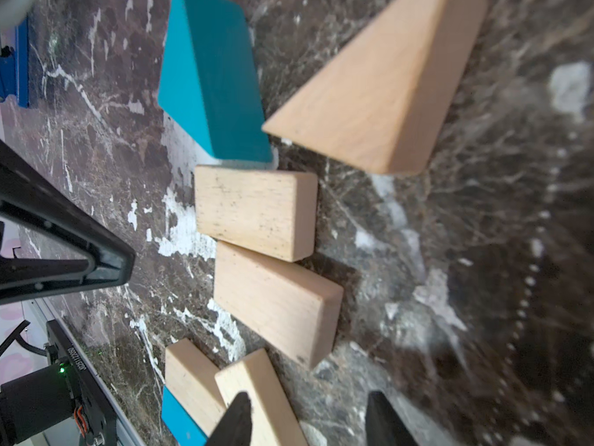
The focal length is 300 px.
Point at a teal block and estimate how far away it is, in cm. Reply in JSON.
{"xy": [209, 92], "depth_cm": 10.1}
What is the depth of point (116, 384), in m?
0.300
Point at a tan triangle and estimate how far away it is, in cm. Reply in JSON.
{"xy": [366, 114], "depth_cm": 6.5}
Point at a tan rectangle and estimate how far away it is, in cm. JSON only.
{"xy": [255, 208], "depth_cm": 11.3}
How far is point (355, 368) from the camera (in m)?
0.114
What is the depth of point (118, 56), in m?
0.189
